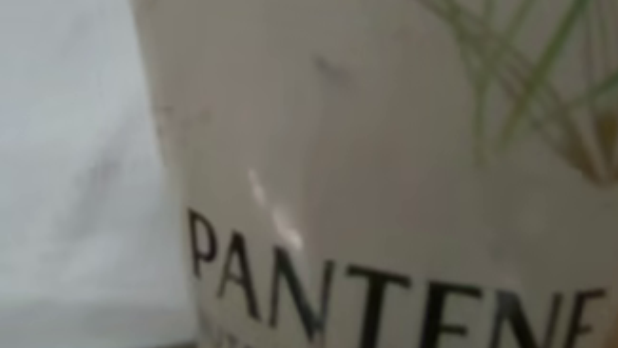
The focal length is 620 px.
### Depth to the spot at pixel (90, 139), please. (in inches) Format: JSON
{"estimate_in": 9.2}

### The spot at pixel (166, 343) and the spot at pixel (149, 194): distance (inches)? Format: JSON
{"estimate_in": 6.2}

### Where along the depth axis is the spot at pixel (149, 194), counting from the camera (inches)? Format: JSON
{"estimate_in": 10.2}

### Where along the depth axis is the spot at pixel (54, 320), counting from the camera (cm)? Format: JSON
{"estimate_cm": 38.0}

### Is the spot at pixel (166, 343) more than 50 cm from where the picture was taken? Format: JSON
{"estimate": false}

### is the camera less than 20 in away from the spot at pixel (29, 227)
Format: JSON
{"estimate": true}

